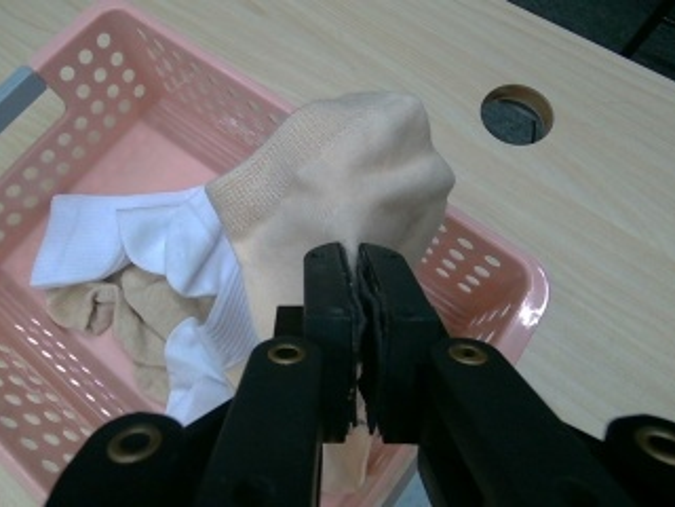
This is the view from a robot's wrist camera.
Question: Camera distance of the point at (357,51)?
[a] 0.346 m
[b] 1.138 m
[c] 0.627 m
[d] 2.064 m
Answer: [a]

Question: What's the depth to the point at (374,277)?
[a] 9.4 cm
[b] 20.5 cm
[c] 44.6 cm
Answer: [a]

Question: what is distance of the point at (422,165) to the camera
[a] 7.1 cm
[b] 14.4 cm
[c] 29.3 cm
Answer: [b]

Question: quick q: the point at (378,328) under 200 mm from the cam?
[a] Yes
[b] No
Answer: [a]

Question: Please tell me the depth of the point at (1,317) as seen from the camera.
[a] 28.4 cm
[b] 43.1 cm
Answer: [a]

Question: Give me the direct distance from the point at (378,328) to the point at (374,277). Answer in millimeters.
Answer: 15 mm

